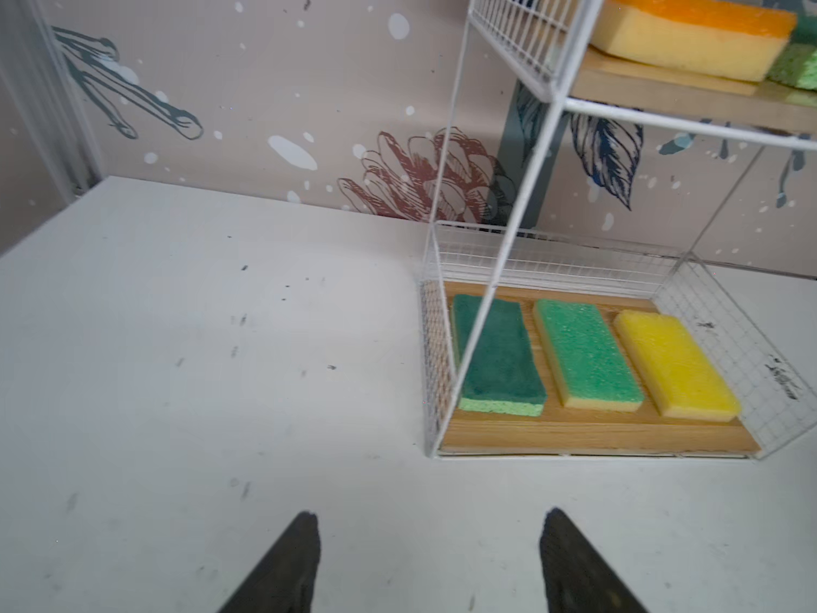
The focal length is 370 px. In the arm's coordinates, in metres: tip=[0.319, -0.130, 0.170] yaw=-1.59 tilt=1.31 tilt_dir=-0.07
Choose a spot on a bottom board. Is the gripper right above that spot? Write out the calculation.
Bottom board: at (568, 431)
Where the gripper would land: below the picture
Offset right in the picture ≈ 0.148 m
Offset up in the picture ≈ 0.130 m
Picture right, in the arm's axes = (cos(yaw), sin(yaw)) = (cos(-1.59), sin(-1.59)) = (-0.019, -1.000)
Picture up, in the arm's axes = (-sin(yaw), cos(yaw)) = (1.000, -0.019)
Move = offset right × picture right + offset up × picture up = 0.148 × (-0.019, -1.000) + 0.130 × (1.000, -0.019) = (0.127, -0.150) m
Target = tip + move = (0.319, -0.130) + (0.127, -0.150) = (0.446, -0.280) m
Distance to move = √(0.127² + (-0.150)²) = 0.197 m
Lined up (within 0.02 m)? 0.197 ≥ 0.02, so no
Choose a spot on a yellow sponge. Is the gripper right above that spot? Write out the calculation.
Yellow sponge: at (687, 388)
Where the gripper would land: below the picture
Offset right in the picture ≈ 0.266 m
Offset up in the picture ≈ 0.169 m
Picture right, in the arm's axes = (cos(yaw), sin(yaw)) = (cos(-1.59), sin(-1.59)) = (-0.019, -1.000)
Picture up, in the arm's axes = (-sin(yaw), cos(yaw)) = (1.000, -0.019)
Move = offset right × picture right + offset up × picture up = 0.266 × (-0.019, -1.000) + 0.169 × (1.000, -0.019) = (0.164, -0.269) m
Target = tip + move = (0.319, -0.130) + (0.164, -0.269) = (0.483, -0.399) m
Distance to move = √(0.164² + (-0.269)²) = 0.315 m
Lined up (within 0.02 m)? 0.315 ≥ 0.02, so no
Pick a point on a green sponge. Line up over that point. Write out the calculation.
Green sponge: at (587, 361)
Where the gripper would land: below the picture
Offset right in the picture ≈ 0.176 m
Offset up in the picture ≈ 0.189 m
Picture right, in the arm's axes = (cos(yaw), sin(yaw)) = (cos(-1.59), sin(-1.59)) = (-0.019, -1.000)
Picture up, in the arm's axes = (-sin(yaw), cos(yaw)) = (1.000, -0.019)
Move = offset right × picture right + offset up × picture up = 0.176 × (-0.019, -1.000) + 0.189 × (1.000, -0.019) = (0.186, -0.180) m
Target = tip + move = (0.319, -0.130) + (0.186, -0.180) = (0.505, -0.310) m
Distance to move = √(0.186² + (-0.180)²) = 0.259 m
Lined up to begin with (within 0.02 m)? 0.259 ≥ 0.02, so no
